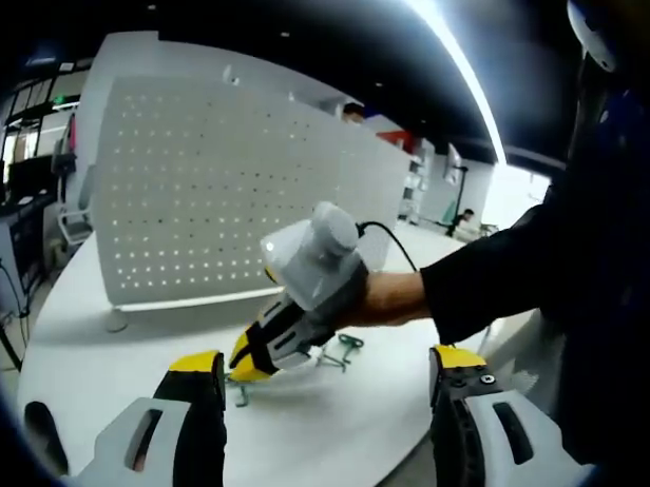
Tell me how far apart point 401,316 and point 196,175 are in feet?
1.062

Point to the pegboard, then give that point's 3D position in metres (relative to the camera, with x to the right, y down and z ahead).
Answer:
(226, 190), at (-0.154, -0.084, 0.321)

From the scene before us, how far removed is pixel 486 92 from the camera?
1.923 m

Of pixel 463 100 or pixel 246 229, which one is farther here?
pixel 463 100

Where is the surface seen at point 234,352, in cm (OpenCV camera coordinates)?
(-10.0, 12.0, 21.3)

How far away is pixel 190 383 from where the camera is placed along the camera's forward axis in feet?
0.218

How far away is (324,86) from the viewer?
9.378ft

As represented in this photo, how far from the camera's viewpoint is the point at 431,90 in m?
2.495

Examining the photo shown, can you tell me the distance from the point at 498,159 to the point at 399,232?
4637 mm

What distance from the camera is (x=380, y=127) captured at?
385.2 cm

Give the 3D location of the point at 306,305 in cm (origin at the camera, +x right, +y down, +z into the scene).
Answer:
(-1.4, 4.7, 16.5)

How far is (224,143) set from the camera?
29.1cm

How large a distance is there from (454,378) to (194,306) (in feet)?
1.294

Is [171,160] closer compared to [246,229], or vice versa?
[171,160]

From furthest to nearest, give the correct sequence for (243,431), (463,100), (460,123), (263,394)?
(460,123)
(463,100)
(263,394)
(243,431)

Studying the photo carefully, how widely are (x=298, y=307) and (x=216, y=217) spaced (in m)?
0.212

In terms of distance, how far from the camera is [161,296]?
29.8cm

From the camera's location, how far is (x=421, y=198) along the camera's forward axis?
15.478ft
